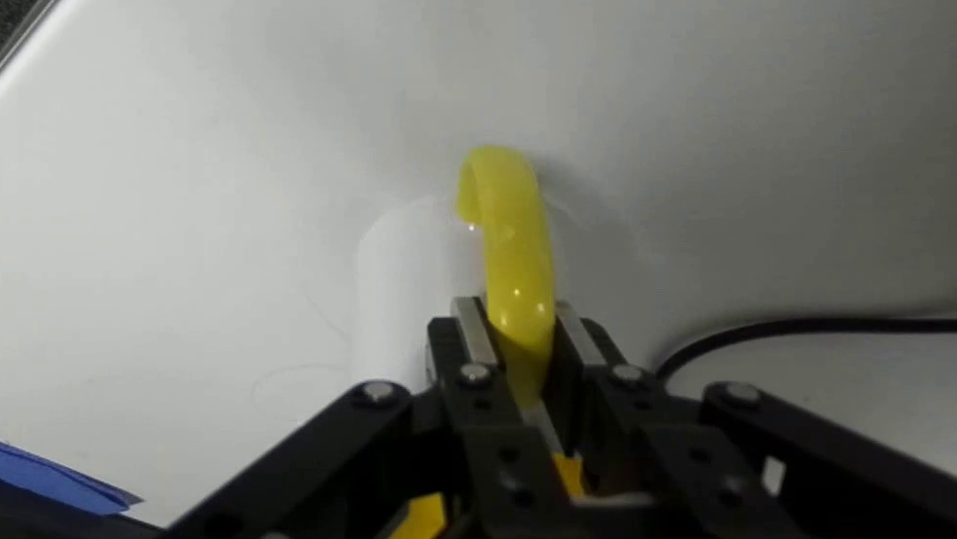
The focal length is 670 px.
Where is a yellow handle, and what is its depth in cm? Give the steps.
Location: (500, 198)
Edge pixels: (486, 281), (552, 264)
Size in the image = sqrt((552 - 486)**2 + (281 - 264)**2) = 68 px
Physical size ~ 1.6 cm
Distance from the camera = focal length * physical size / size in the image = 670 * 1.6 / 68 = 15.8 cm
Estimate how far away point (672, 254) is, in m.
0.265
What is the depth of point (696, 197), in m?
0.244
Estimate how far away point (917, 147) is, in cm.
22.6
